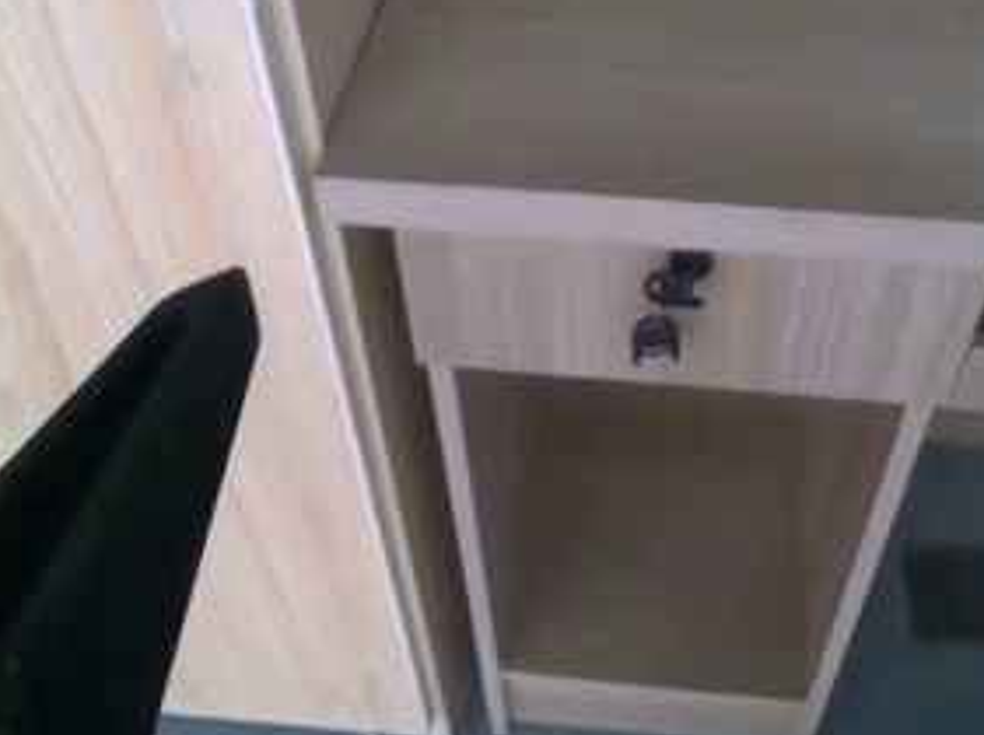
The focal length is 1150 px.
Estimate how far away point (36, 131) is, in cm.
50.7
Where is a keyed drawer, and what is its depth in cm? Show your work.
Position in the image: (810, 327)
Edge pixels: (407, 298), (969, 338)
Apparent span = sqrt((969 - 407)**2 + (338 - 298)**2) = 563 px
Physical span ~ 28.2 cm
Distance = focal length * physical span / apparent span = 1150 * 28.2 / 563 = 57.6 cm
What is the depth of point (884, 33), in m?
0.584
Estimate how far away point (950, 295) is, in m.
0.542
